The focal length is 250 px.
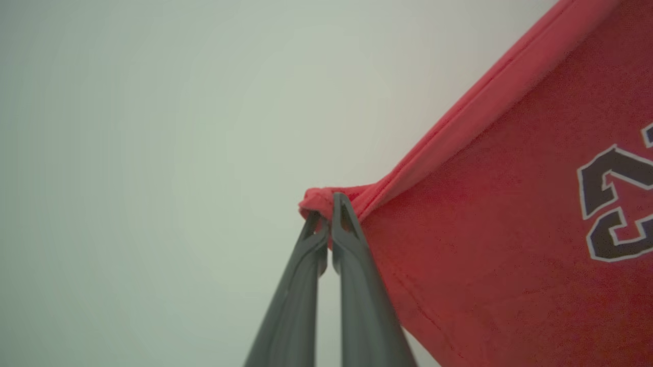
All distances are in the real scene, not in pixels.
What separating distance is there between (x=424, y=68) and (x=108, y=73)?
0.50 m

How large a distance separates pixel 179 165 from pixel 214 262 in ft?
0.52

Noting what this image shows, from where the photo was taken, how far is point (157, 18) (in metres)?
0.36

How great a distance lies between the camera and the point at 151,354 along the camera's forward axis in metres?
0.37

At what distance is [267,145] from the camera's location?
1.261ft

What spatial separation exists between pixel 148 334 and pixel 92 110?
0.36 meters

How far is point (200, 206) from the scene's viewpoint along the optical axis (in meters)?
0.38

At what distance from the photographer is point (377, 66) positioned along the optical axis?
0.39m

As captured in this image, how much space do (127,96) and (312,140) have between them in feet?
0.95

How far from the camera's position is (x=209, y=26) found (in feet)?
1.21

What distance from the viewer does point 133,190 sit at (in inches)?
14.54

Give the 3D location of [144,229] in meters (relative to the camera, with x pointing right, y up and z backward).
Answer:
(-0.281, -0.053, -0.373)

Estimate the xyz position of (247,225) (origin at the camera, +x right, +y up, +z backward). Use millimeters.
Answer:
(-125, -49, -387)

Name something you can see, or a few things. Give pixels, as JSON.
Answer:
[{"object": "red jersey garment", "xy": [484, 230]}]

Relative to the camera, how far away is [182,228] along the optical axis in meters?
0.38
